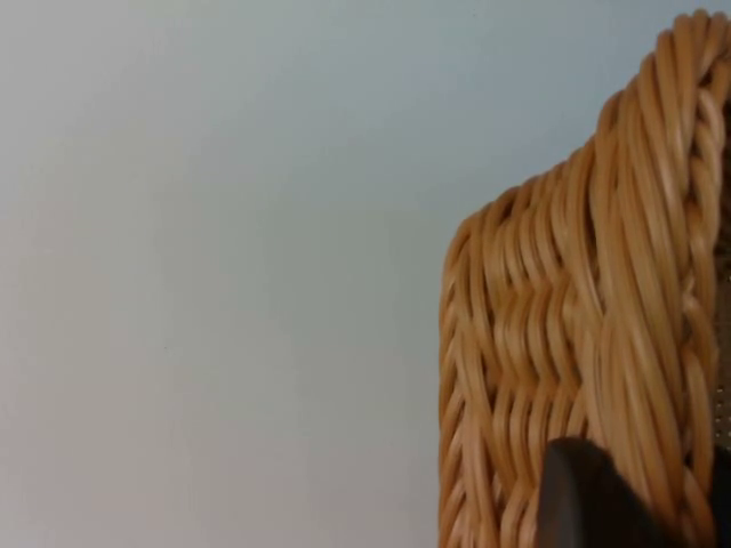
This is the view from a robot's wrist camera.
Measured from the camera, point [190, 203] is 300mm away.
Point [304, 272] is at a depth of 322mm.
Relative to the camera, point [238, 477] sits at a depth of 289mm.
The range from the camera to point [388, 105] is 369mm.
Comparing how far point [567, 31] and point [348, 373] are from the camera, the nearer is point [348, 373].
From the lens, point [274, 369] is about 305mm away.
